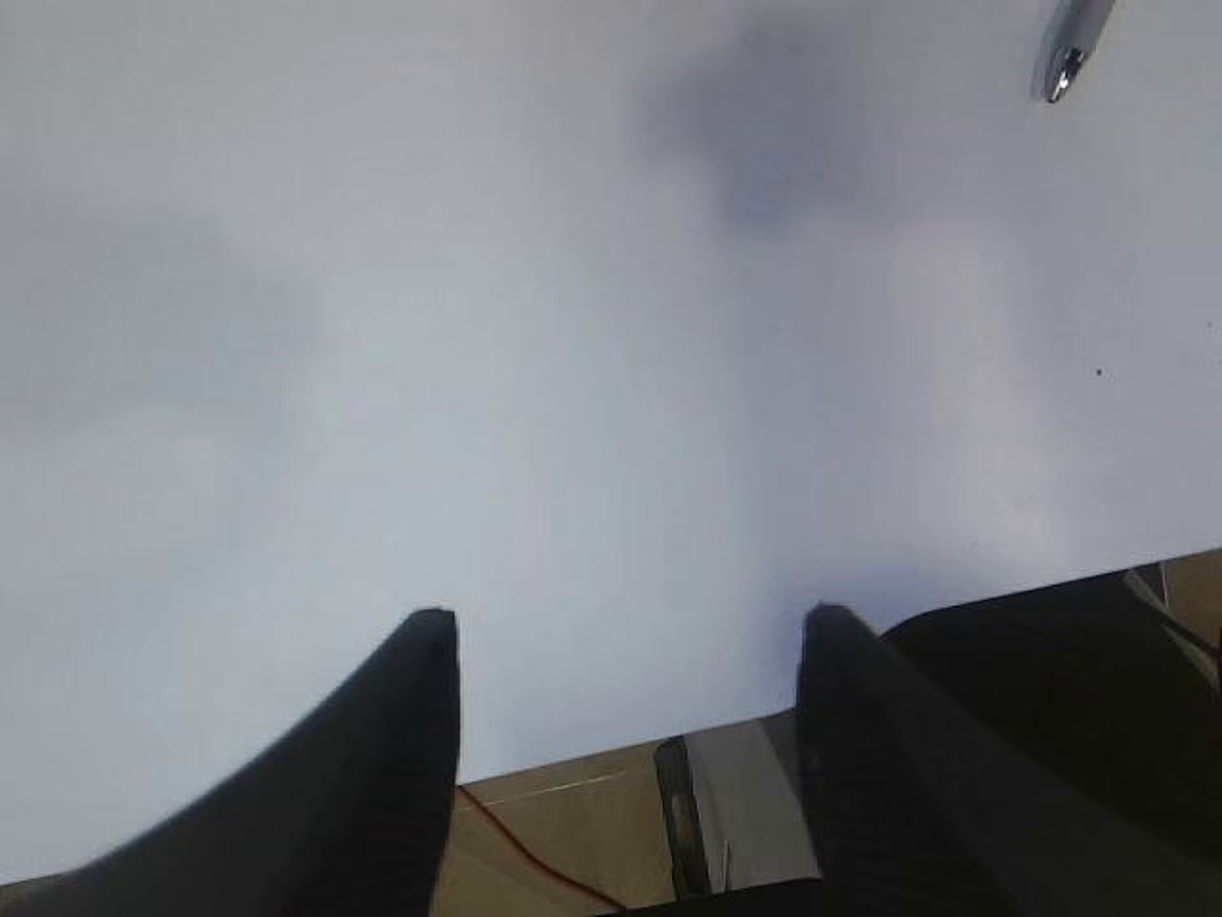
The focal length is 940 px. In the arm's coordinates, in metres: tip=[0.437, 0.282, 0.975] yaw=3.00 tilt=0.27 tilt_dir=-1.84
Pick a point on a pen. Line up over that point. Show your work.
Pen: at (1072, 37)
Going straight down, the gripper lands at: (599, 462)
Offset right in the image ≈ 0.150 m
Offset up in the image ≈ 0.140 m
Image right, in the arm's axes = (cos(yaw), sin(yaw)) = (cos(3.00), sin(3.00)) = (-0.990, 0.141)
Image up, in the arm's axes = (-sin(yaw), cos(yaw)) = (-0.141, -0.990)
Move = offset right * image right + offset up * image up = 0.150 * (-0.990, 0.141) + 0.140 * (-0.141, -0.990) = (-0.168, -0.117) m
New position = tip + move = (0.437, 0.282) + (-0.168, -0.117) = (0.269, 0.165) m
Distance to move = sqrt((-0.168)^2 + (-0.117)^2) = 0.205 m
Lined up to begin with (within 0.02 m)? 0.205 >= 0.02, so no
